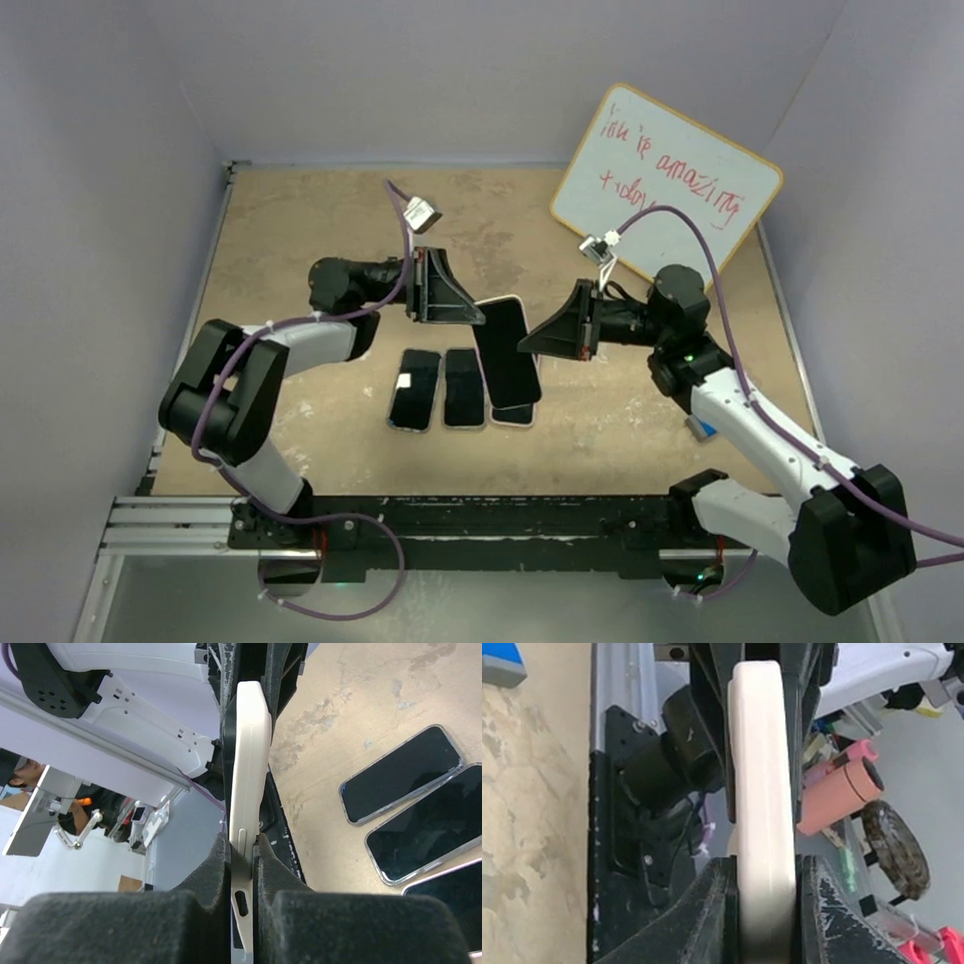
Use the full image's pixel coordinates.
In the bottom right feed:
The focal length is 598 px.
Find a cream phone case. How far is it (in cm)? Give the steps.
Position in the image: (762, 762)
Edges: (732, 840), (792, 837)
Span in pixels = √((792 − 732)² + (840 − 837)²) = 60 px
Real span ≈ 1.3 cm
Depth = focal length × real span ÷ span in pixels = 598 × 1.3 ÷ 60 = 13.0 cm
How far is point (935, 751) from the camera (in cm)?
309.6
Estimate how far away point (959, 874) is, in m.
2.81
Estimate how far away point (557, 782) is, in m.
0.51
